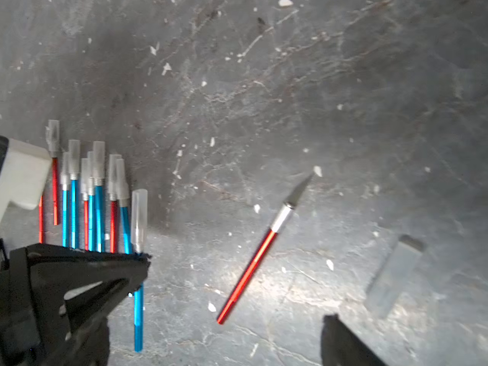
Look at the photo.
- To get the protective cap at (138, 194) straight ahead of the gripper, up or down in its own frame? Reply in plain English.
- It's down in the gripper's frame.
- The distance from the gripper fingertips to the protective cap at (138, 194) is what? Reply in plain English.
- approx 19 cm
